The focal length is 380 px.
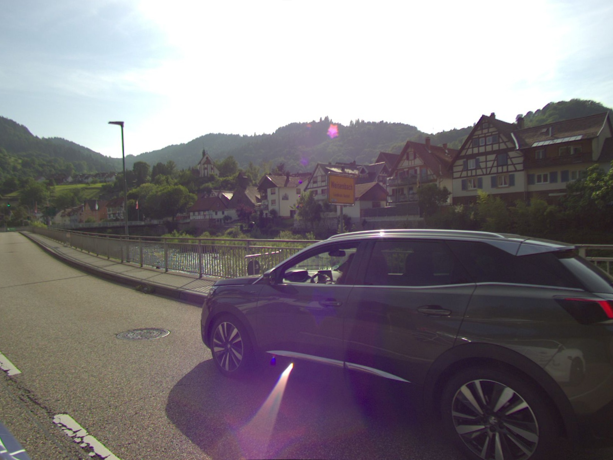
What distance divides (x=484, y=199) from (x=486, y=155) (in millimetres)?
10266

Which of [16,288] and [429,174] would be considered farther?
[429,174]

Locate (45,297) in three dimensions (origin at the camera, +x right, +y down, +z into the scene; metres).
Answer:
(-6.88, 1.73, 9.79)

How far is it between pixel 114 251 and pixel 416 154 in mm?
51231

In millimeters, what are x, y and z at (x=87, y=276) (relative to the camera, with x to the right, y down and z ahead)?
(-8880, 1851, 15091)

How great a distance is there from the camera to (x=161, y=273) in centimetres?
1397

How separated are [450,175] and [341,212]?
2023 cm

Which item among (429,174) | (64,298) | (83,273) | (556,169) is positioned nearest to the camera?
(64,298)

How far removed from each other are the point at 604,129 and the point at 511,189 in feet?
34.1

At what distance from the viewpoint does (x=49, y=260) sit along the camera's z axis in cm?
2257

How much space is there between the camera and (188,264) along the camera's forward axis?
1231 centimetres

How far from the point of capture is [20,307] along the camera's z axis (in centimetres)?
832

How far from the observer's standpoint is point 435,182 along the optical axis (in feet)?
192

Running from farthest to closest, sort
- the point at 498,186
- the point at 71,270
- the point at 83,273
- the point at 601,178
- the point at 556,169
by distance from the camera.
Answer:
the point at 498,186, the point at 556,169, the point at 601,178, the point at 71,270, the point at 83,273

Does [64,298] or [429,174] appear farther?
[429,174]

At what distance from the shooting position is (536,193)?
150 feet

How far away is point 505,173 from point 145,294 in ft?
156

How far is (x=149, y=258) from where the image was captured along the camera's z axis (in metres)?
14.3

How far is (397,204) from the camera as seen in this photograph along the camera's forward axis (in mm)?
61303

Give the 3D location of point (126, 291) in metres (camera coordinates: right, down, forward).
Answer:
(-5.48, 1.83, 11.40)

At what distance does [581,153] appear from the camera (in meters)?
42.2

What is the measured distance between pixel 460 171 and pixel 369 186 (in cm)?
1711
